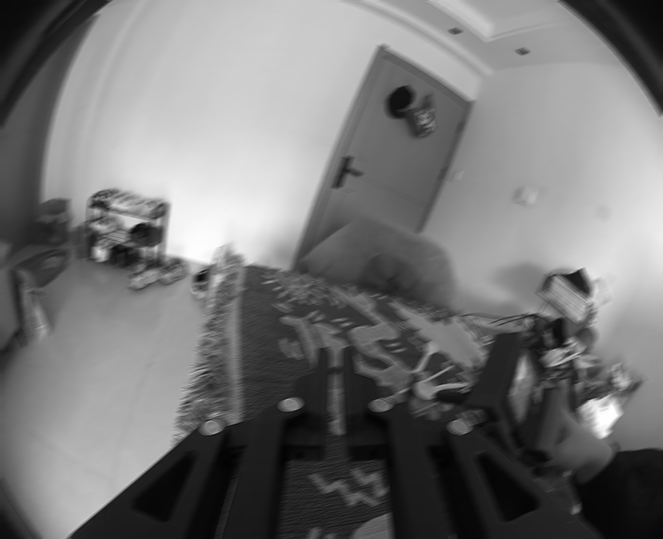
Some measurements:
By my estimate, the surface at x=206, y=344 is 0.29 metres from the camera.
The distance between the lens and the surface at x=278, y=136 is 1.40 metres.
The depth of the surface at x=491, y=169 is 1.27 metres.
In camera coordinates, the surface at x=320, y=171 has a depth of 1.57 metres.
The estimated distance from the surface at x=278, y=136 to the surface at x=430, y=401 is 1.64 metres.
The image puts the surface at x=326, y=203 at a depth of 1.69 metres.
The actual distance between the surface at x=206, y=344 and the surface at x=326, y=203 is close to 1.55 metres.
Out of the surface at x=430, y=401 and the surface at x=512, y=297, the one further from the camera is the surface at x=512, y=297.
